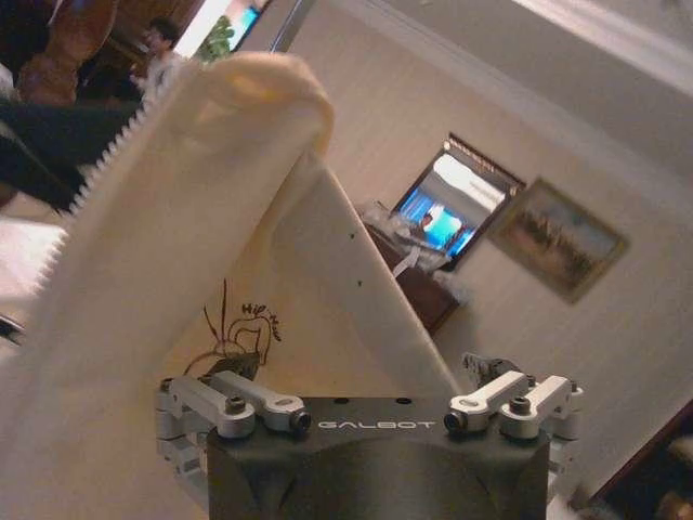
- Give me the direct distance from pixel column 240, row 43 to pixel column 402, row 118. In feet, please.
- 6.5 feet.
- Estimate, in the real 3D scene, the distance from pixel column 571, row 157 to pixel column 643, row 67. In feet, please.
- 3.4 feet.
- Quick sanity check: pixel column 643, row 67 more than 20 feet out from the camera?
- No.
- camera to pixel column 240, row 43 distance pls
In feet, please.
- 14.3 feet.
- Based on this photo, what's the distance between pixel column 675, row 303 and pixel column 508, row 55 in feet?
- 7.2 feet.
